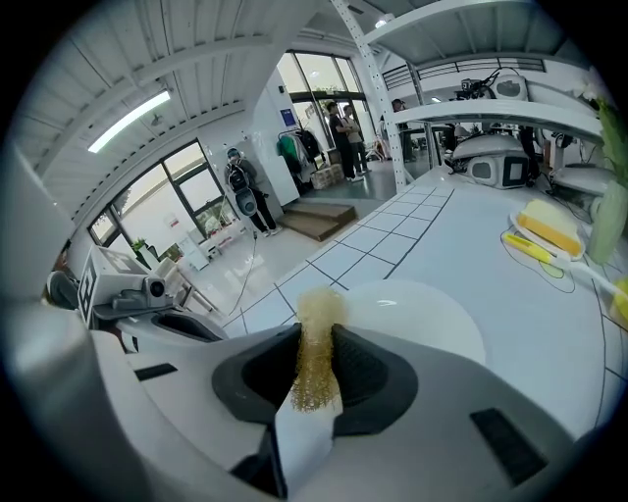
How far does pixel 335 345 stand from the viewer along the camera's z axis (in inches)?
3.51

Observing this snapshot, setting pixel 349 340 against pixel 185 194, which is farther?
pixel 185 194

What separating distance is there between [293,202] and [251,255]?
61.85 inches

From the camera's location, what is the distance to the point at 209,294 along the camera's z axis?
1844mm

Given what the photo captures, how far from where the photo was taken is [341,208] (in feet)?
6.579

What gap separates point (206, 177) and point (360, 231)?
3830 millimetres

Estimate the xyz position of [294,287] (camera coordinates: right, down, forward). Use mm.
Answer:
(-33, 52, 216)

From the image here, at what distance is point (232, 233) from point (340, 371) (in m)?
3.556

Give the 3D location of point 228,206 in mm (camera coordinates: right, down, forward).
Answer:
(-2041, -1076, 3012)

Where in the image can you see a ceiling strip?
(130, 119)

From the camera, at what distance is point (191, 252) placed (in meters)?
2.561

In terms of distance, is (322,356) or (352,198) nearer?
(322,356)

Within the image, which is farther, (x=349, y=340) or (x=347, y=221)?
(x=347, y=221)

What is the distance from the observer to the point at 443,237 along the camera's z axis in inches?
7.25

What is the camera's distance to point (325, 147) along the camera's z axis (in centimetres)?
365.2

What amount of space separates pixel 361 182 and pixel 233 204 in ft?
8.932

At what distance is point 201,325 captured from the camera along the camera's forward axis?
0.114 metres

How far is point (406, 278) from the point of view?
0.518 ft
